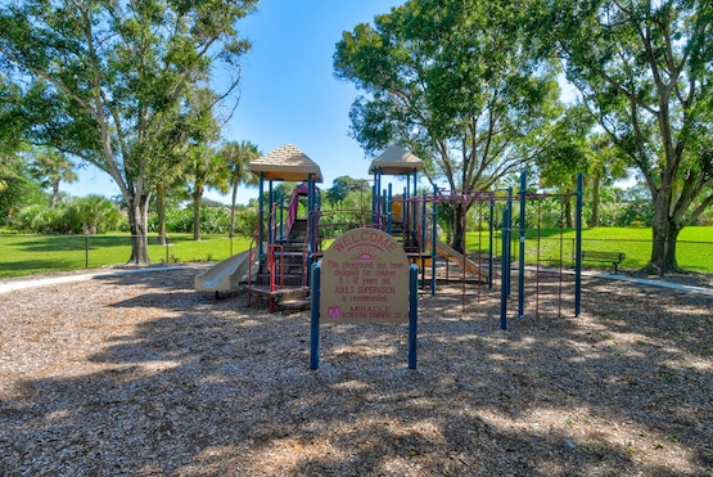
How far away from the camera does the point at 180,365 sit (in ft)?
17.6

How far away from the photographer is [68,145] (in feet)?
52.8

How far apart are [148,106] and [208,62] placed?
9.89 feet

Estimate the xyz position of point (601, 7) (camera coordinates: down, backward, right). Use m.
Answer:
(-7.81, -13.07, 8.30)

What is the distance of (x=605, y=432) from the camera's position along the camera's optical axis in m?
3.52

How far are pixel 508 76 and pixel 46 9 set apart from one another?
657 inches

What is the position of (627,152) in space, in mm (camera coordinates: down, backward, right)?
(-3257, -14646, 10269)

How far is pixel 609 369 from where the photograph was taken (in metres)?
5.10

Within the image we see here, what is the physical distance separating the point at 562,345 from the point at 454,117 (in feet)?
37.3

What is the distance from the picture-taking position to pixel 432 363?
17.4 ft

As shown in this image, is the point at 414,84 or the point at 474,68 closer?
the point at 474,68

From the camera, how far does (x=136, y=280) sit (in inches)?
506

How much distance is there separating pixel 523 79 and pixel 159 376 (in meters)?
16.5

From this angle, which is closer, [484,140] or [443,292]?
[443,292]

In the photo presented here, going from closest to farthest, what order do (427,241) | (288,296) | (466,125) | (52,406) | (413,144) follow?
(52,406)
(288,296)
(427,241)
(466,125)
(413,144)

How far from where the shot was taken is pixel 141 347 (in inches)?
243

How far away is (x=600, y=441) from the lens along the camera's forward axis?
3363mm

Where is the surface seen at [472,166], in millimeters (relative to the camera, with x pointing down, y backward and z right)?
(-3551, -19515, 5731)

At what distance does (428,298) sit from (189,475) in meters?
8.02

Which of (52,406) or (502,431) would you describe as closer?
(502,431)

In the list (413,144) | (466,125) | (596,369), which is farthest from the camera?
(413,144)

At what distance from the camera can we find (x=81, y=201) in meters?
41.0

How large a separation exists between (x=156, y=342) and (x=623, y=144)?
16.4 metres
